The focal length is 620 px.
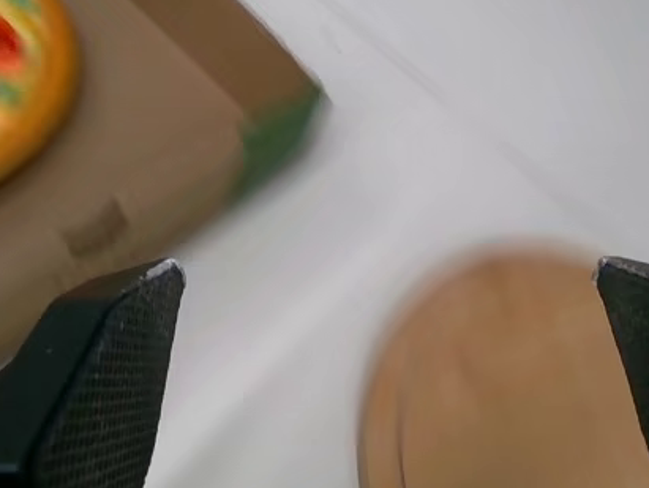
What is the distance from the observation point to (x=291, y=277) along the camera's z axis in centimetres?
23.6

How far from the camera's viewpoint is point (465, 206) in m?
0.277

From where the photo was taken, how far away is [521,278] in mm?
253

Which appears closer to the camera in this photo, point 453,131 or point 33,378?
point 33,378

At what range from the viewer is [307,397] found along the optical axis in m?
0.215

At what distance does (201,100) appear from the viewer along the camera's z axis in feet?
0.891

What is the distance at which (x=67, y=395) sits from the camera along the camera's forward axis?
63 millimetres

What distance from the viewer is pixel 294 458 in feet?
0.672

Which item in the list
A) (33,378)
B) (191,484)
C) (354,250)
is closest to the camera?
(33,378)

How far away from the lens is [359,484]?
20.7 centimetres

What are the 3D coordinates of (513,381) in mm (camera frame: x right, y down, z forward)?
(71, 51, 229)

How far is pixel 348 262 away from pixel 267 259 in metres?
0.032

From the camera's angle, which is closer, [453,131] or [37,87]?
[37,87]

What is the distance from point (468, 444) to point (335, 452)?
0.149ft

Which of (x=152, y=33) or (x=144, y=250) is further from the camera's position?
(x=152, y=33)

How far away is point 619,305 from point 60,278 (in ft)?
0.536

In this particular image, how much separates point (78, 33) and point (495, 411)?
0.234m

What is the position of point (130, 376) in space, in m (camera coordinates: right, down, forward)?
(-0.024, 0.017, 0.079)

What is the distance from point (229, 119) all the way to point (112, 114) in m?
0.048

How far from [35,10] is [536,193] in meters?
0.236

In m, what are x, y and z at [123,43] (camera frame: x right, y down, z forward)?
(-0.090, -0.090, 0.277)

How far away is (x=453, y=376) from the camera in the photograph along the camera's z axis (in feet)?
0.732

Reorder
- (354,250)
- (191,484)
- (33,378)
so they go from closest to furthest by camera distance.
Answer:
(33,378) < (191,484) < (354,250)
